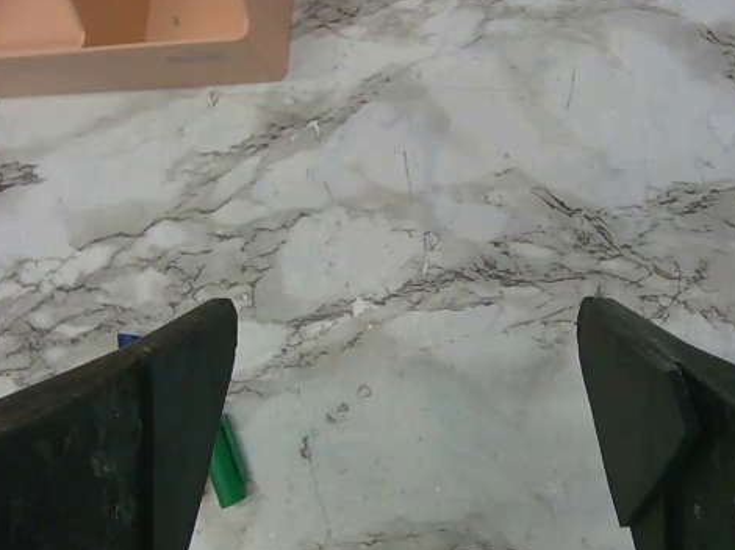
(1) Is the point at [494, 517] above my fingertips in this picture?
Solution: No.
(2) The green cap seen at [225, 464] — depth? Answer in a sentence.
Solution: It's 26.4 cm away.
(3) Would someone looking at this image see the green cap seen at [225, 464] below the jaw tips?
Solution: Yes.
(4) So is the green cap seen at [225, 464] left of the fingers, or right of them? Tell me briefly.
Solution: Left for the green cap seen at [225, 464].
